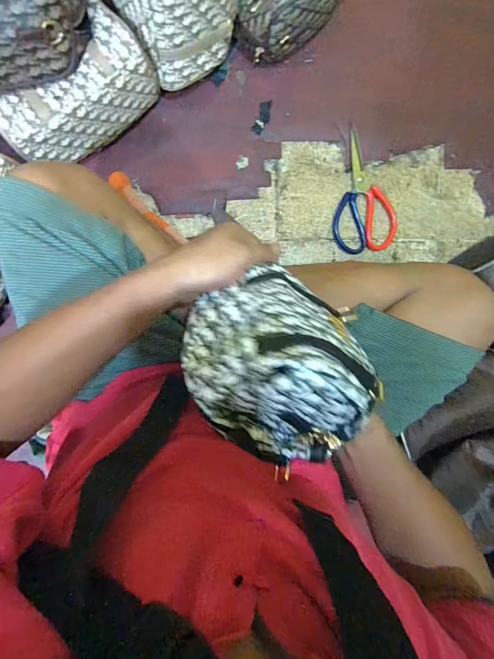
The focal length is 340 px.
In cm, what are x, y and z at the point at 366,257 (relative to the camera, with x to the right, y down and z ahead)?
(22.3, -13.6, 64.5)

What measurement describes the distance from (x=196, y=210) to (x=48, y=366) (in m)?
0.405

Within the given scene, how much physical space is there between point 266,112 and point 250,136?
50mm

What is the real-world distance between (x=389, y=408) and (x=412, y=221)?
1.260 feet

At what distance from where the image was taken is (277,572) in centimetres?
19.6

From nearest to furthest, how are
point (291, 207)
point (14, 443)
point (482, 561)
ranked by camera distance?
point (14, 443), point (482, 561), point (291, 207)

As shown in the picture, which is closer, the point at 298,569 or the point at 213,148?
the point at 298,569

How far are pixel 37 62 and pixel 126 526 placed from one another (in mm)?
555

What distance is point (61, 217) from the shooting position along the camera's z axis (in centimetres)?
36.3

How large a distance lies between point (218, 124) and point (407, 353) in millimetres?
487

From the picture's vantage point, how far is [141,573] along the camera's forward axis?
0.180 meters

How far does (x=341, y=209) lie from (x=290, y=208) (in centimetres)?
9.3

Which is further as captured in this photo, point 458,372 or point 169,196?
point 169,196

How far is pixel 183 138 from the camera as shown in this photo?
594 mm

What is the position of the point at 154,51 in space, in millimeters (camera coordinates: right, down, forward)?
(-132, -399, 493)

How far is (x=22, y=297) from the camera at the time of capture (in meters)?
0.395

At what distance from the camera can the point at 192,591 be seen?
0.580 feet

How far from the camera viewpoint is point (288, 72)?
0.593 m

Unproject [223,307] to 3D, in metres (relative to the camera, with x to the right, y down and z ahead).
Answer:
(-0.021, -0.019, 0.305)

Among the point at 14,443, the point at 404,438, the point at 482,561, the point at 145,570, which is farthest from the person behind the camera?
the point at 404,438

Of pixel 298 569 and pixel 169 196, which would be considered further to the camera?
pixel 169 196

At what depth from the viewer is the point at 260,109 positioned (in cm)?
59.5

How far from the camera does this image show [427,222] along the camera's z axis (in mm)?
655
